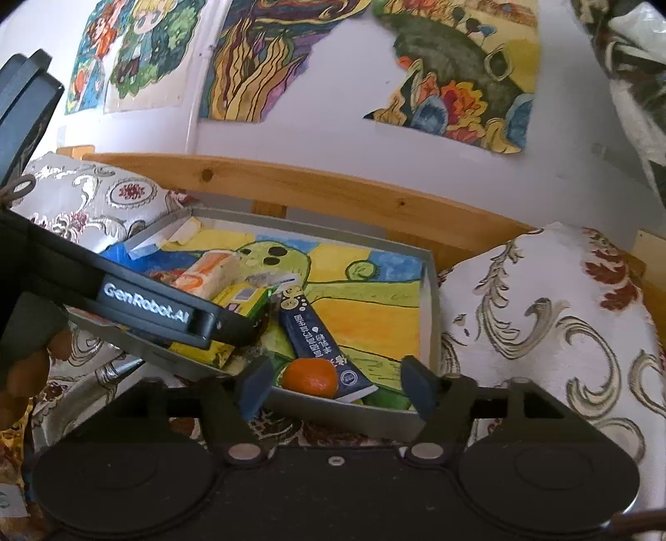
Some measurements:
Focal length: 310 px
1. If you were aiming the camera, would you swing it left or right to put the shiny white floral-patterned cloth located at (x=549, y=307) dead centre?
right
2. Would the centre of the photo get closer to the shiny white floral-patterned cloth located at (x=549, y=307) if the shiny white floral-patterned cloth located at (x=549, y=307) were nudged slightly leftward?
yes
